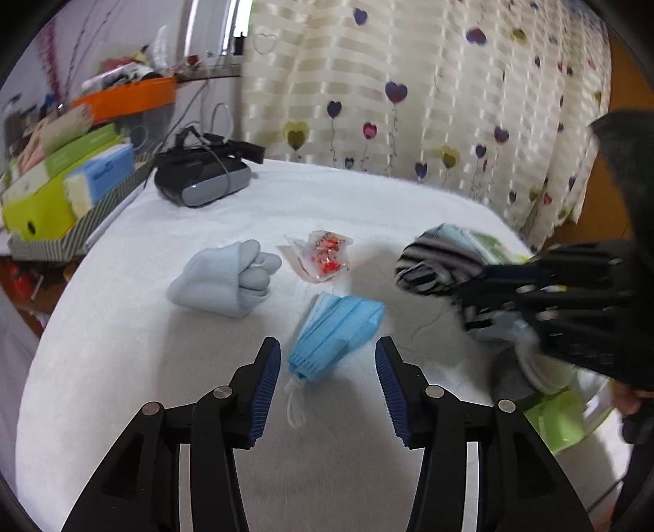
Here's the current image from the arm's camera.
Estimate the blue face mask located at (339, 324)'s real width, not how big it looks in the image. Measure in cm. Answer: About 4.0 cm.
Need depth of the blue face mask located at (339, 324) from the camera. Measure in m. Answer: 0.172 m from the camera.
